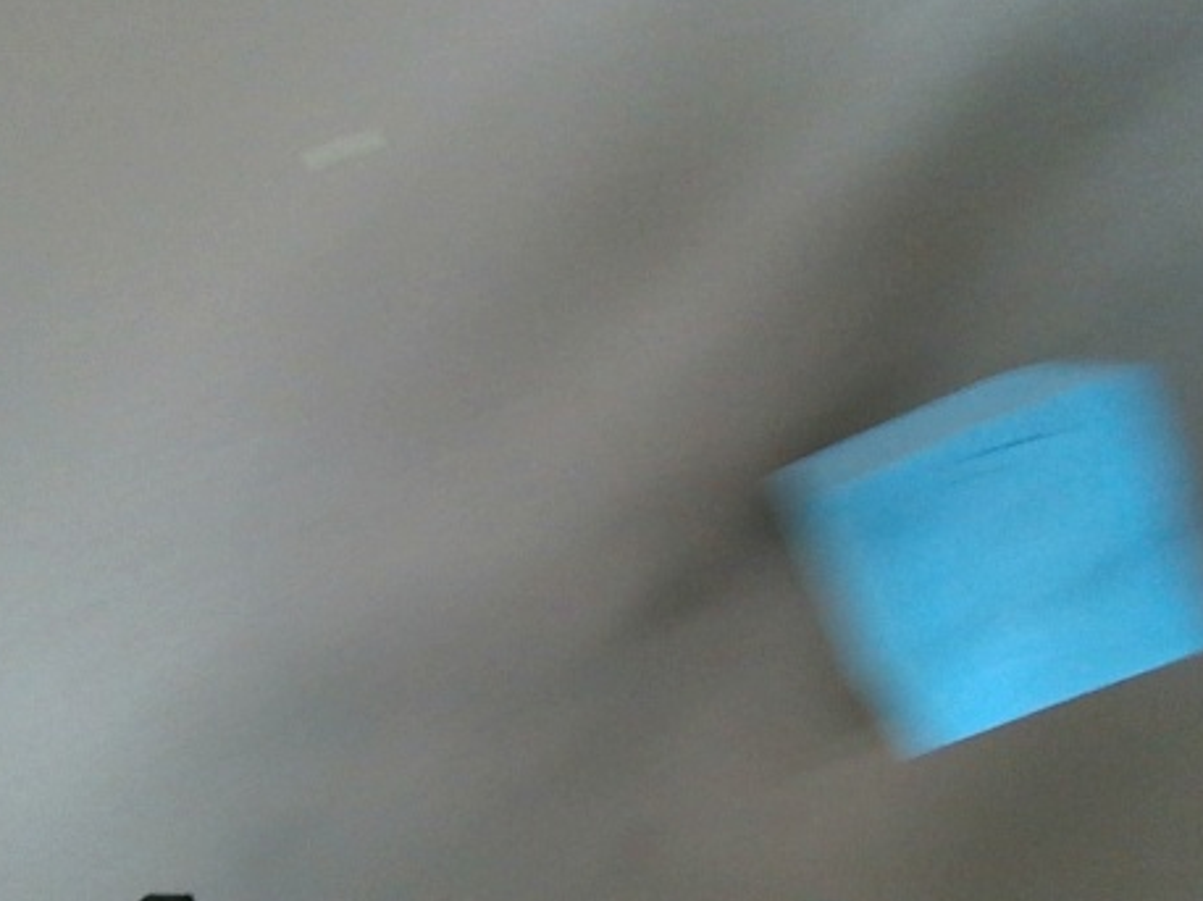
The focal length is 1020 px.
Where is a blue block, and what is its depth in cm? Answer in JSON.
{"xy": [1007, 552], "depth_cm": 20.2}
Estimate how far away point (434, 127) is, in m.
0.248
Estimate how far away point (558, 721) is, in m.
0.273
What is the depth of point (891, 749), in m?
0.267
